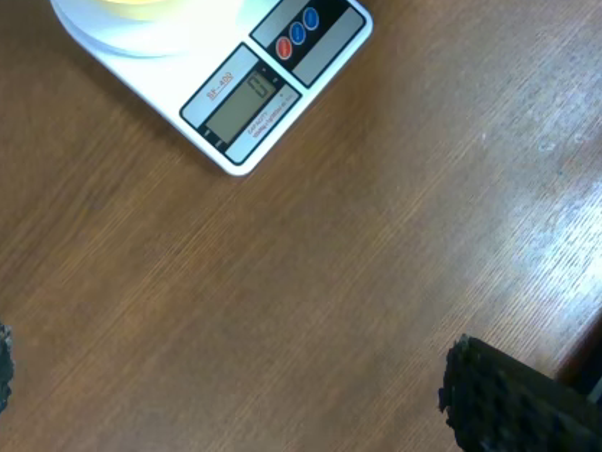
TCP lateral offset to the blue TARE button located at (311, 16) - Right 5 cm
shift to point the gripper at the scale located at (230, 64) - Left 0 cm; up 1 cm
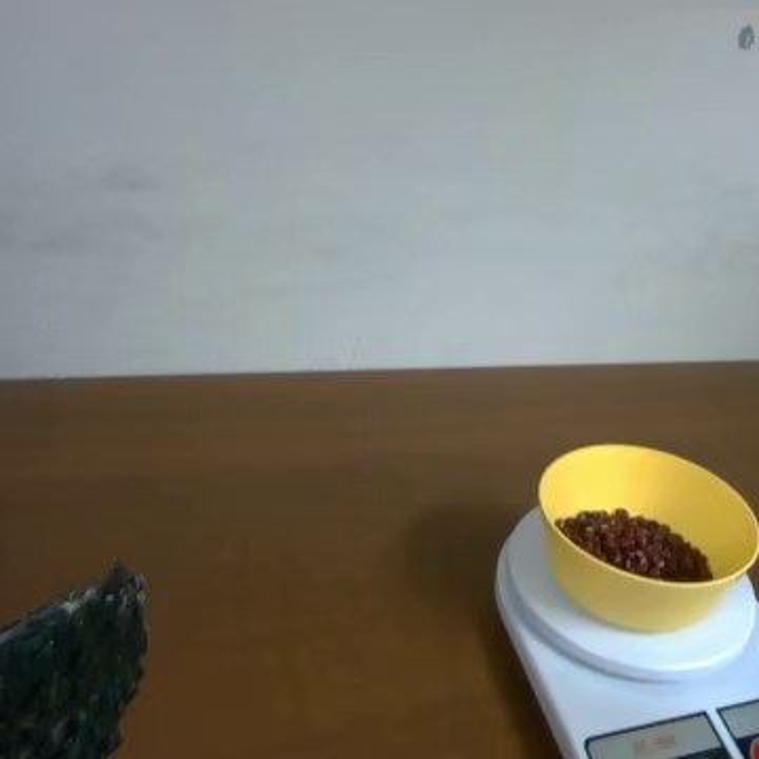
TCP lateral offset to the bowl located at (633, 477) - Right 10 cm
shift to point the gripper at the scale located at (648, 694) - Right 9 cm; down 21 cm
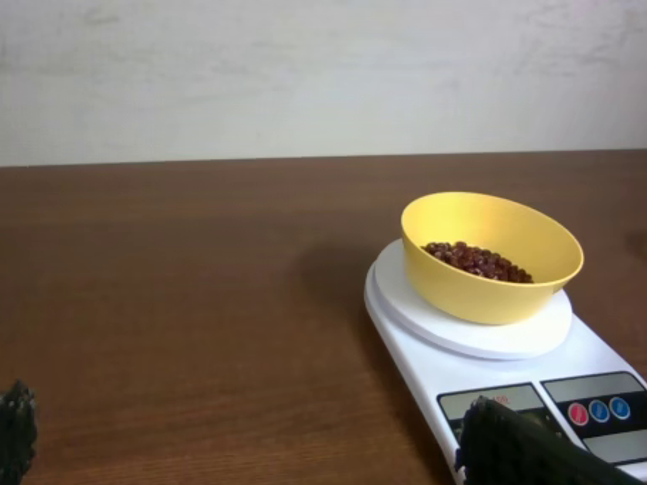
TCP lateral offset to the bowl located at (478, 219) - Right 18 cm
